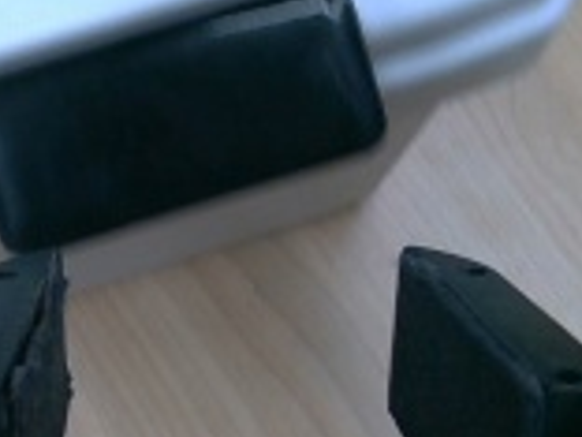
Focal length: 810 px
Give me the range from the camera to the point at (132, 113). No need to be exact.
13 cm

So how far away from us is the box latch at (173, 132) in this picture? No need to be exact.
13 cm

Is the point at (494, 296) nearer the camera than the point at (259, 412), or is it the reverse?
the point at (494, 296)

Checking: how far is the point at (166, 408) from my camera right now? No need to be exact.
26 cm

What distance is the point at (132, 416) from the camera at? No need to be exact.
26 cm

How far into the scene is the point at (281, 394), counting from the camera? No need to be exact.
27 cm

